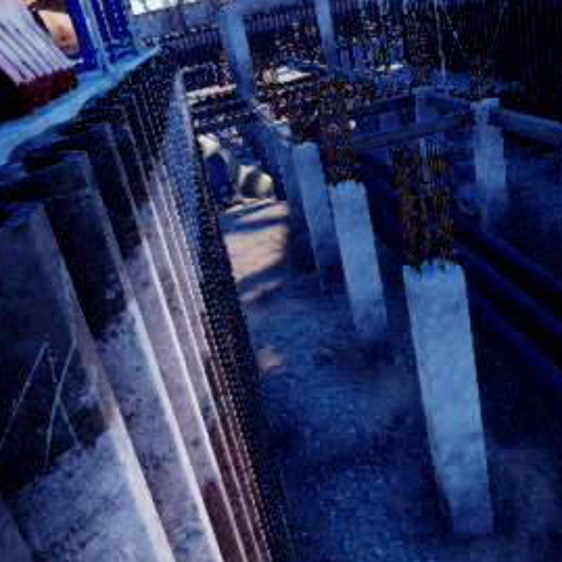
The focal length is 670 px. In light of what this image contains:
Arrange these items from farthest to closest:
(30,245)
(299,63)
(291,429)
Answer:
1. (299,63)
2. (291,429)
3. (30,245)

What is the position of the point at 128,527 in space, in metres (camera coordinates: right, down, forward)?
(-0.26, 0.42, 1.12)

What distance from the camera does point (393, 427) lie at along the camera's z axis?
12538 mm

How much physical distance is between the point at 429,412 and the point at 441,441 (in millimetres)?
447

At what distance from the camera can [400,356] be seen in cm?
1569

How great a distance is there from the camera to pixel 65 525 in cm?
102

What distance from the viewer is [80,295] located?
1427 millimetres

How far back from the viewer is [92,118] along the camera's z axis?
2247 mm

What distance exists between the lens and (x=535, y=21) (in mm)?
22642

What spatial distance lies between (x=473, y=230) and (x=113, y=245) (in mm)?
16774

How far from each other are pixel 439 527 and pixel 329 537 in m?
1.72

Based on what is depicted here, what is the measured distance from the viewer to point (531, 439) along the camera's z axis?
12.3 metres

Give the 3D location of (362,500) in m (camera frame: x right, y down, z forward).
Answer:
(1.36, 3.65, 11.00)

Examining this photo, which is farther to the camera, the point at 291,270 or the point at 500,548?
the point at 291,270

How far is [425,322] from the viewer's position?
333 inches

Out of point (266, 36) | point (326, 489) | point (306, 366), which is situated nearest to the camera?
point (326, 489)

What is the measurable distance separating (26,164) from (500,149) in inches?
717

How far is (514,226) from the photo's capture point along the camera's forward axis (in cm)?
1976

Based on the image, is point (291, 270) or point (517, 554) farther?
point (291, 270)

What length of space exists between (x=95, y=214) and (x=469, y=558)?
954 centimetres

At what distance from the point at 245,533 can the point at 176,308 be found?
1.15 meters

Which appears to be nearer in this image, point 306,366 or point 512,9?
point 306,366

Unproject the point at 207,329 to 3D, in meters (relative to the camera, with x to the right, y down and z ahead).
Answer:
(-0.41, 0.27, 3.74)
